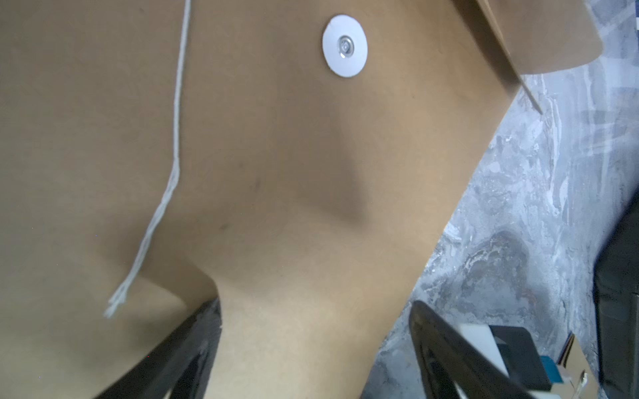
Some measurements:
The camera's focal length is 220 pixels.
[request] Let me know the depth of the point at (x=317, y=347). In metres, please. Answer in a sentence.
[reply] The z-distance from the camera to the point at (x=317, y=347) is 0.12 m.
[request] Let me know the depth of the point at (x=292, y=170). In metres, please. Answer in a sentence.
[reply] The z-distance from the camera to the point at (x=292, y=170) is 0.10 m.
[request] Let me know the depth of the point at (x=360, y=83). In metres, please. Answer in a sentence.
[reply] The z-distance from the camera to the point at (x=360, y=83) is 0.11 m.
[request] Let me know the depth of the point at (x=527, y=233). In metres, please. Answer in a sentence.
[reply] The z-distance from the camera to the point at (x=527, y=233) is 0.22 m.
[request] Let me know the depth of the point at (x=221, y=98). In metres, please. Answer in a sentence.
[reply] The z-distance from the camera to the point at (x=221, y=98) is 0.09 m.
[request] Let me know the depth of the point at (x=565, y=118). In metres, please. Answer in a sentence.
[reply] The z-distance from the camera to the point at (x=565, y=118) is 0.22 m.
